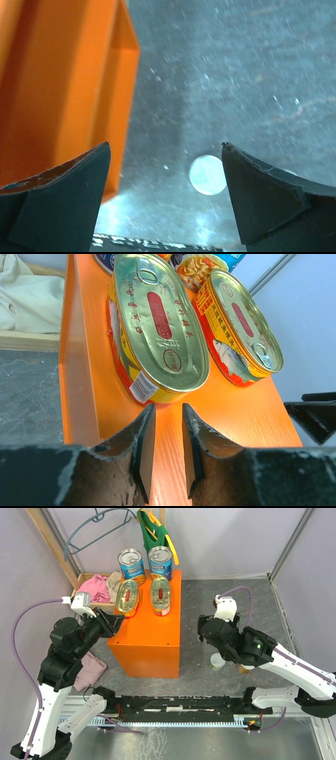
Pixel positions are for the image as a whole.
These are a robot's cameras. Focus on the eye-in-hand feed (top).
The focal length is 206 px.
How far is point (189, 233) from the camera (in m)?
0.415
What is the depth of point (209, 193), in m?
0.363
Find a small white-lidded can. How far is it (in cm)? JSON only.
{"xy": [207, 175], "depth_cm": 36.7}
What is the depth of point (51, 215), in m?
0.075
